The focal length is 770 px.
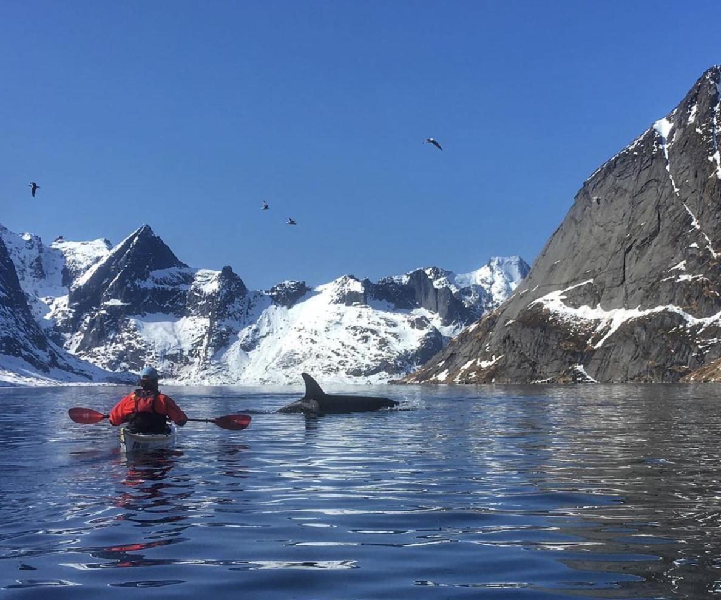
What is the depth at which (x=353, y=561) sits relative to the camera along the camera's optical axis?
11500mm

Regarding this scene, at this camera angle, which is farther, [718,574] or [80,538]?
[80,538]

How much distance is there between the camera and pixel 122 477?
21.3 m

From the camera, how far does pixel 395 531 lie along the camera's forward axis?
1359 centimetres

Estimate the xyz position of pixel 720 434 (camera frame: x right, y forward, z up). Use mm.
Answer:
(15262, 32594, -5705)

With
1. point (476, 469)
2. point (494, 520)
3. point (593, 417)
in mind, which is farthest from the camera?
point (593, 417)

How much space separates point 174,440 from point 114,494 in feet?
35.8

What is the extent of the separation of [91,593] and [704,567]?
325 inches

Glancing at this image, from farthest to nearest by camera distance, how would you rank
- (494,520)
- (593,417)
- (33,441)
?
(593,417), (33,441), (494,520)

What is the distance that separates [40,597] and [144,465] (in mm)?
14433

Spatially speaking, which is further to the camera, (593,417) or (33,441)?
(593,417)

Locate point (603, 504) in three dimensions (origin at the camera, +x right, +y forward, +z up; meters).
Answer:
(5.05, 15.95, -4.24)

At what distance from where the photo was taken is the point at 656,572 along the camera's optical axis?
10477 mm

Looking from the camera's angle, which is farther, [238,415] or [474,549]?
[238,415]

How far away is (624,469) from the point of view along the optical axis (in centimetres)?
2148

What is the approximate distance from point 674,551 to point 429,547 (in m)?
3.70

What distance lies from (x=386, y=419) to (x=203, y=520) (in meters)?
33.0

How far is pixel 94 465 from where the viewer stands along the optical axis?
2425cm

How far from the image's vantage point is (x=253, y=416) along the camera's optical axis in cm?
5288

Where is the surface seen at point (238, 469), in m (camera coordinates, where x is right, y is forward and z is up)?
(-3.71, 23.30, -5.13)

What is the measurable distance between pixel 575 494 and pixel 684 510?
2767mm

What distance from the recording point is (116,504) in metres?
16.8

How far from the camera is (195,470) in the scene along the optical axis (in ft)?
74.6
